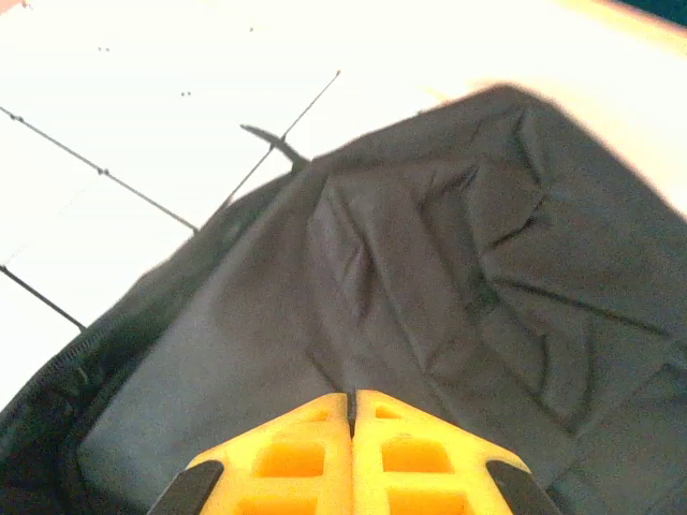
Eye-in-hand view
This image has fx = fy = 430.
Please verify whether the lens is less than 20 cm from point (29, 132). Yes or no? No
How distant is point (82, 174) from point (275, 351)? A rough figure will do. 24 cm
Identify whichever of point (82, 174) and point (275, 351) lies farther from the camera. Point (82, 174)
